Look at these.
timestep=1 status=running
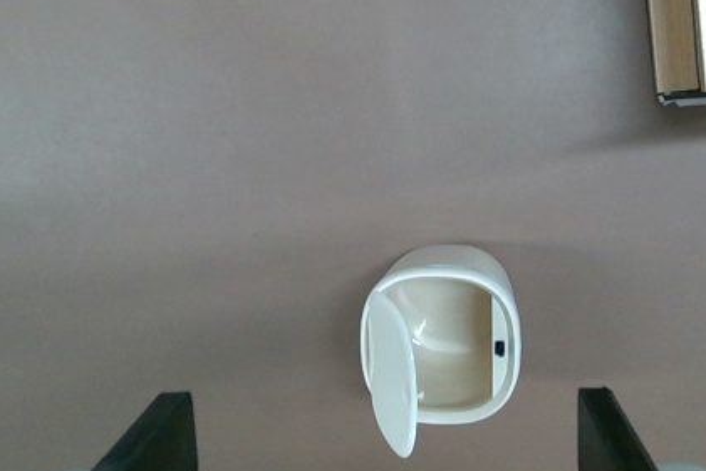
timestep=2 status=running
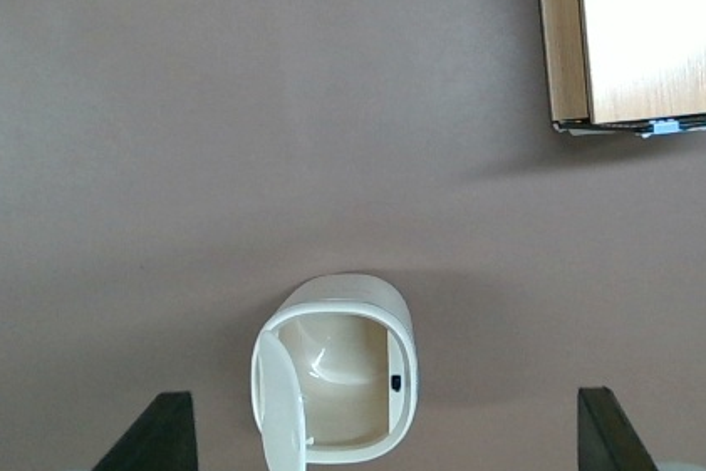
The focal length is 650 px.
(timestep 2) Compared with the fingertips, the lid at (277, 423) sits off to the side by 4.6 inches to the left.
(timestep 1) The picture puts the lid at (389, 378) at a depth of 21.2 inches.
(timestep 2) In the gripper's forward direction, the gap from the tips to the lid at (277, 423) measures 13.1 inches.
